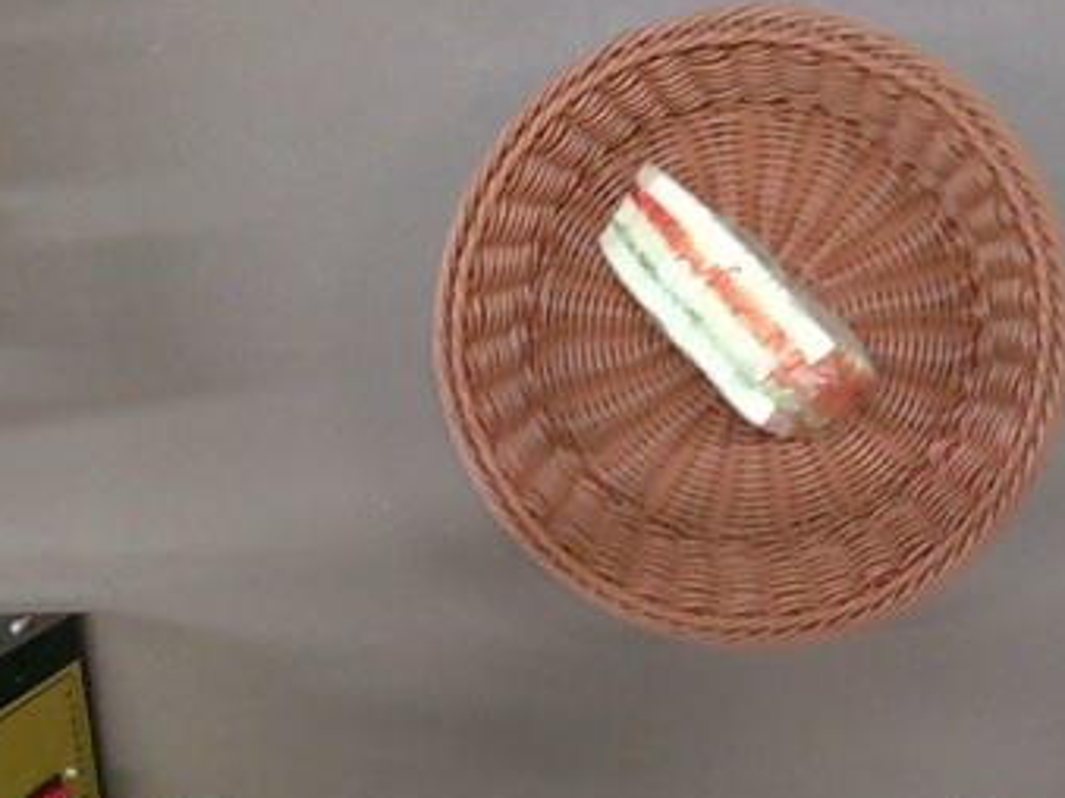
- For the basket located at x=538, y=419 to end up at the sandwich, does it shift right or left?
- right
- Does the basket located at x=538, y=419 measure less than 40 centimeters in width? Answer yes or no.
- yes
